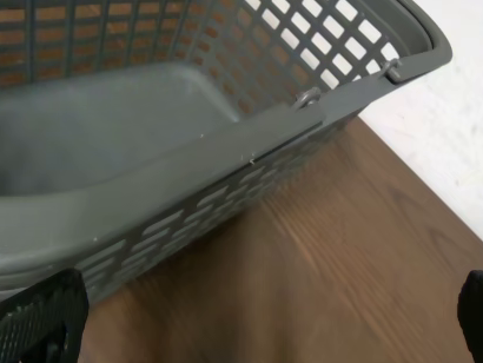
gripper to the grey basket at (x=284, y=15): go left or go right?
A. right
B. left
Answer: A. right
If the hand keeps moving straight where it points, how far until the fingertips are level with the grey basket?
A. 719 mm
B. 1326 mm
C. 2442 mm
D. 391 mm
Answer: D. 391 mm
